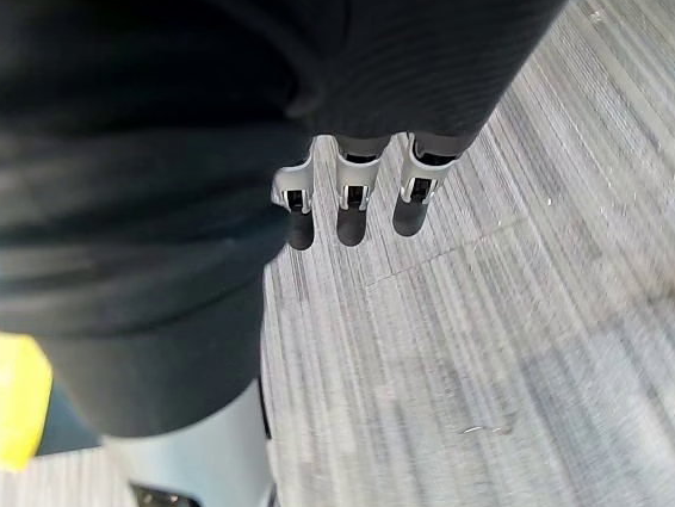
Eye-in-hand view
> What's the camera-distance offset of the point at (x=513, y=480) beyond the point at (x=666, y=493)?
The point at (x=513, y=480) is farther by 8.9 cm.
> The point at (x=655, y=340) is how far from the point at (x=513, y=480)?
Roughly 25.4 cm.
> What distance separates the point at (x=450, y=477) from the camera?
53.4 cm.
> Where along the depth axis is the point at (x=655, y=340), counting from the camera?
It's 43.9 cm away.
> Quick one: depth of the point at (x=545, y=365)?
The point at (x=545, y=365) sits about 49.8 cm away.
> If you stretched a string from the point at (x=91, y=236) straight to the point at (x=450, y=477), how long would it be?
About 62.4 cm apart.
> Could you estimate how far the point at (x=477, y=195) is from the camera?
Close to 61.2 cm.
